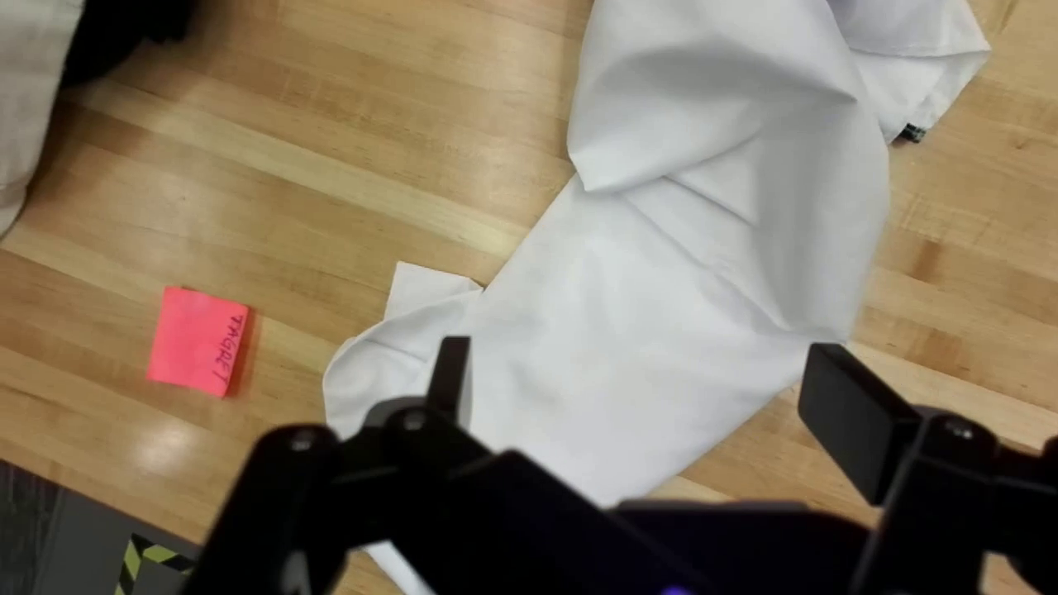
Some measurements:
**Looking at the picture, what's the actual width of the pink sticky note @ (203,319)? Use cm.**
Close to 6.7 cm.

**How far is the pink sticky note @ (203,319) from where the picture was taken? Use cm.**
Somewhere near 47.6 cm.

